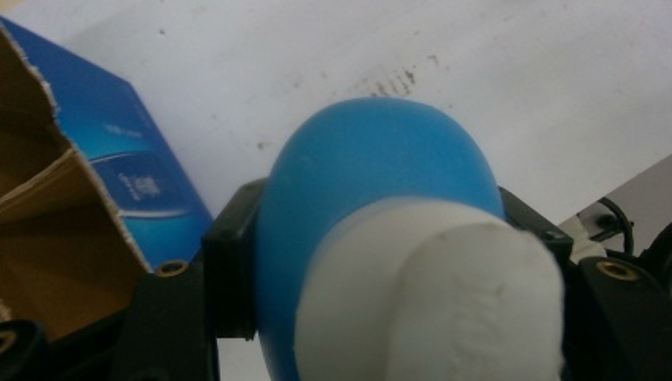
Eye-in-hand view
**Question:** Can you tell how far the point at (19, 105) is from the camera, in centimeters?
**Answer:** Approx. 30.6cm.

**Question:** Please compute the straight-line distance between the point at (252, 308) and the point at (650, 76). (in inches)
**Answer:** Approx. 20.7in.

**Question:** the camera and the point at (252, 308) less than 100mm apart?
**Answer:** Yes.

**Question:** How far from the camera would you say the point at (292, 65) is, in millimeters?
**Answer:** Approx. 368mm.

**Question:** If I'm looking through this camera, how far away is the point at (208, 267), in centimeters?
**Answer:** Approx. 7.7cm.

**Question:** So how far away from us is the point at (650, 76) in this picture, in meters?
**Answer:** Approx. 0.400m.

